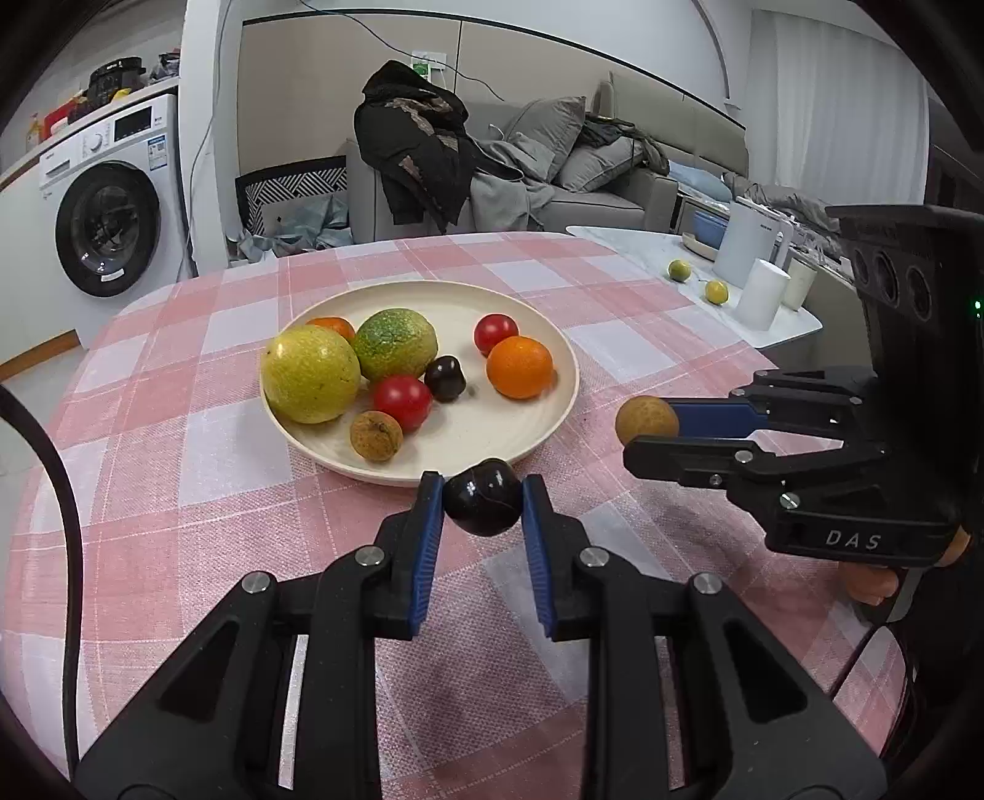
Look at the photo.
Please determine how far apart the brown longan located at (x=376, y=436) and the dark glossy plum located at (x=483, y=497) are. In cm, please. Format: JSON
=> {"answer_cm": 11.2}
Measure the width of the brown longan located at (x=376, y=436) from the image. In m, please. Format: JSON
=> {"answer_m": 0.032}
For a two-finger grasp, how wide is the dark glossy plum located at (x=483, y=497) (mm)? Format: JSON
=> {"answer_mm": 26}
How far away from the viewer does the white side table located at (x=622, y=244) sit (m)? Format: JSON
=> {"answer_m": 1.045}
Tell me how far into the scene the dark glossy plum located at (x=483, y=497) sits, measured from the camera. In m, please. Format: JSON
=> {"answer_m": 0.116}
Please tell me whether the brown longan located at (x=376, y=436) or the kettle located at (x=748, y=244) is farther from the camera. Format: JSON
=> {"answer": "kettle"}
